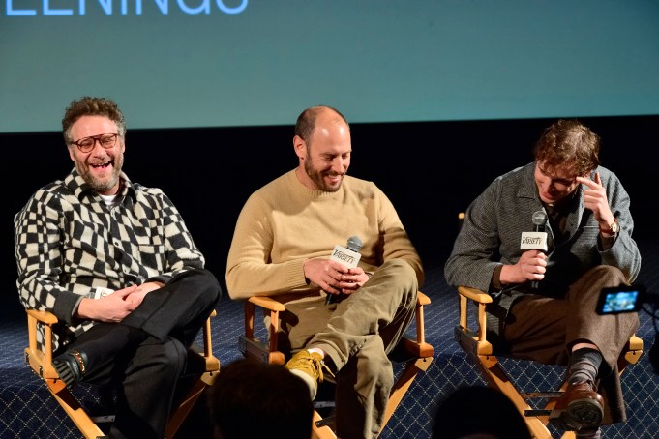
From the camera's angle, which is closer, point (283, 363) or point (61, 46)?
point (283, 363)

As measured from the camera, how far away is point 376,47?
1063 centimetres

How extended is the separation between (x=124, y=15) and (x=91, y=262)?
3347mm

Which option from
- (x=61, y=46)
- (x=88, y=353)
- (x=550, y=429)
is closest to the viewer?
(x=88, y=353)

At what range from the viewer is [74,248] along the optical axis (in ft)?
22.4

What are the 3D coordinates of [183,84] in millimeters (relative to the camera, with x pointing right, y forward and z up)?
(-746, 10272, 689)

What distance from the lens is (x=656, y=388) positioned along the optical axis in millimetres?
8079

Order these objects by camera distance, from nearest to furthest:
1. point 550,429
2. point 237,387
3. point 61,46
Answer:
point 237,387
point 550,429
point 61,46

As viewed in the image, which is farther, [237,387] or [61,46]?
[61,46]

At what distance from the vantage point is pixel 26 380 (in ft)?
23.6

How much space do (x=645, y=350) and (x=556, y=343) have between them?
1.19 meters

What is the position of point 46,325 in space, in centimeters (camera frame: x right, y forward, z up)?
(-89, 631, -33)

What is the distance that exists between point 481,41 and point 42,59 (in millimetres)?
2429

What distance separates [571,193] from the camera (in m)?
7.18

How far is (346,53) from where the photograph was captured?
10.6 metres

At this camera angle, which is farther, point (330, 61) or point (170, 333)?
point (330, 61)

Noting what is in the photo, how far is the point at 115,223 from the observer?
7013 millimetres

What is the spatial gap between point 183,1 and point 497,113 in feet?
6.38

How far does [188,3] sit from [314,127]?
3.12m

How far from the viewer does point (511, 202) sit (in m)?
7.22

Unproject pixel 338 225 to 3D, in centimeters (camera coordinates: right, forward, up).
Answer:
(3, 726, -2)

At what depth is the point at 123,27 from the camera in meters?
9.99

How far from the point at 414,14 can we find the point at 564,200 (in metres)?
3.61
